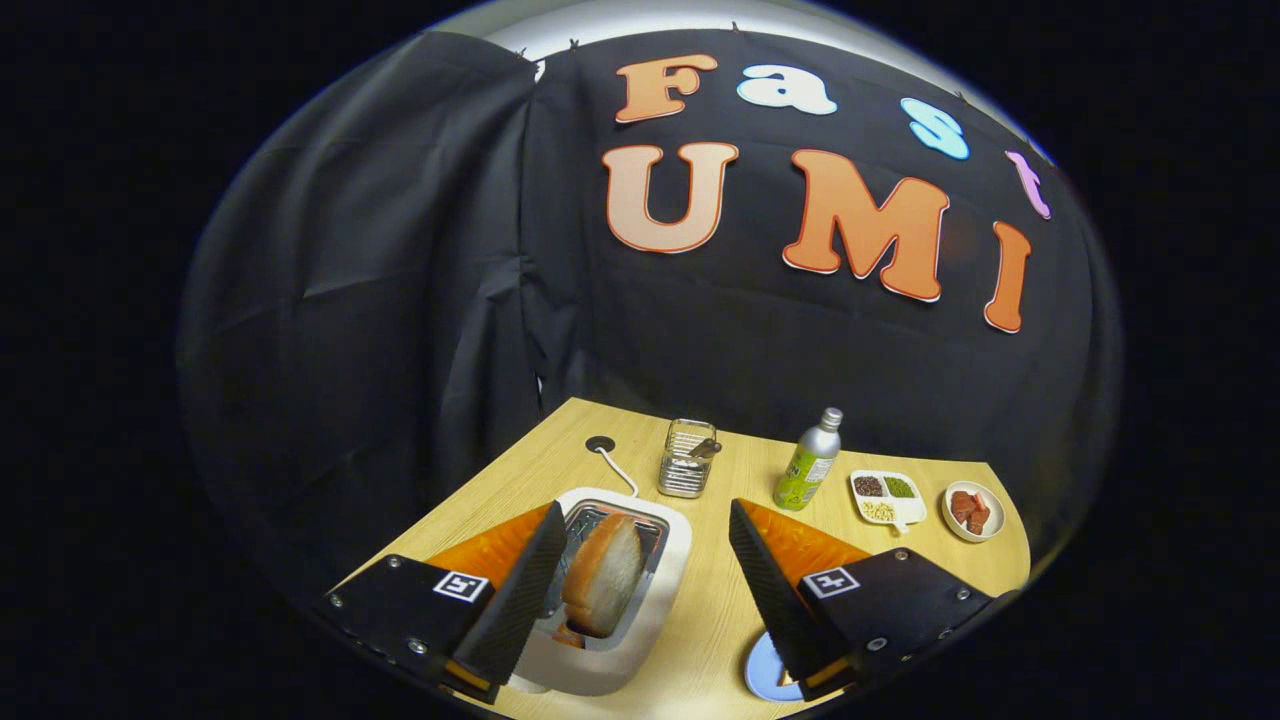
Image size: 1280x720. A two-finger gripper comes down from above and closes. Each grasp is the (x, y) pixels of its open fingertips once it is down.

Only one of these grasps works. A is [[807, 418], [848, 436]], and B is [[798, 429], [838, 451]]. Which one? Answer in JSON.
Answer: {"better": "A", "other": "misses"}

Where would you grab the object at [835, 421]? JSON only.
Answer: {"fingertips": [[808, 420], [846, 435]]}

